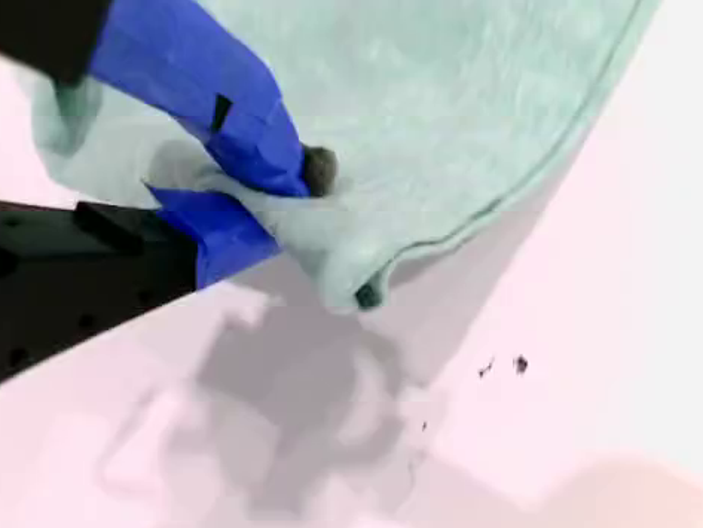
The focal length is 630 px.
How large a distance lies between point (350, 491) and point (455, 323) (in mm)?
46

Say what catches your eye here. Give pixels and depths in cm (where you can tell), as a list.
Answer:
- worktop (602,393): 11.7 cm
- t-shirt (454,36)

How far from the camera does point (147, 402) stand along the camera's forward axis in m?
0.18

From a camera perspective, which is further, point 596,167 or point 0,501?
point 0,501

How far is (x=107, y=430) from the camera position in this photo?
0.600 ft

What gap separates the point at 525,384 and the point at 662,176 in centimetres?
5.0

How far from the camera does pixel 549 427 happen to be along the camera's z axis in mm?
121

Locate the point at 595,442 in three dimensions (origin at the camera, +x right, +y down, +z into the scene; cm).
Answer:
(4.4, 3.5, 11.6)

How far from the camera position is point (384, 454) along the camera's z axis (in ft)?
0.45

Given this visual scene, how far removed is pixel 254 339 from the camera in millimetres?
161

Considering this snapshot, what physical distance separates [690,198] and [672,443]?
4.7cm

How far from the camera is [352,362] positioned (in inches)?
5.71

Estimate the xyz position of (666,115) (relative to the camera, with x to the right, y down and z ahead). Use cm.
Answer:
(5.8, -3.0, 11.7)

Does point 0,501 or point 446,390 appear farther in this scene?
point 0,501

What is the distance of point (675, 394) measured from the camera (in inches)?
4.37

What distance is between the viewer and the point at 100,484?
0.593 feet

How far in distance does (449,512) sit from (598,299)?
0.06 meters
